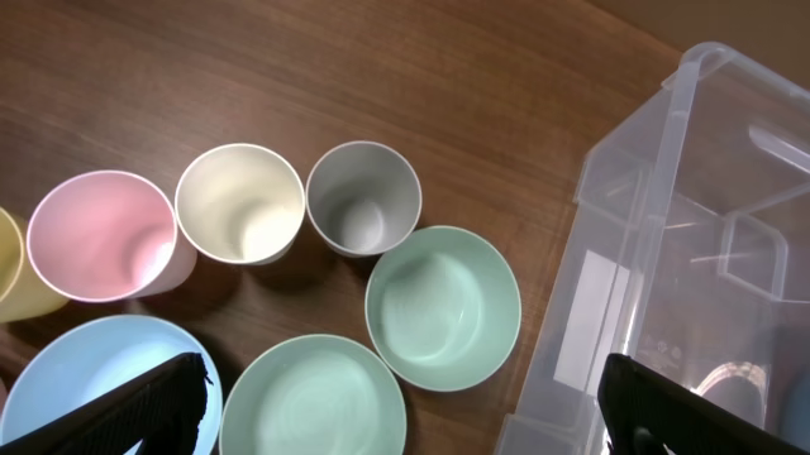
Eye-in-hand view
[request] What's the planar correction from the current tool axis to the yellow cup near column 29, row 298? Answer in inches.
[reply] Left: 8.5 in, then down: 2.7 in
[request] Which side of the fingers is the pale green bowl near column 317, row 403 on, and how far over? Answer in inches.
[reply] Left: 2.6 in
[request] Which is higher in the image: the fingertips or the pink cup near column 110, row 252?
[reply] The pink cup near column 110, row 252
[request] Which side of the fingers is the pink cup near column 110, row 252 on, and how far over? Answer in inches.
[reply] Left: 8.2 in
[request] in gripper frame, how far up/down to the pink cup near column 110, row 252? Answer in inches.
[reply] Down: 2.7 in
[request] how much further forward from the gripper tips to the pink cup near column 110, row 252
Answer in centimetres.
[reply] About 18.0 cm
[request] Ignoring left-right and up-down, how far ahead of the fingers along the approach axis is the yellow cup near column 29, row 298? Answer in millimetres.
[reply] About 122 mm
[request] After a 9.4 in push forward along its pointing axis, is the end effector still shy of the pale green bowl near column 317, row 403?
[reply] No
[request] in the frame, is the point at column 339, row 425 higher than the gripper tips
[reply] No
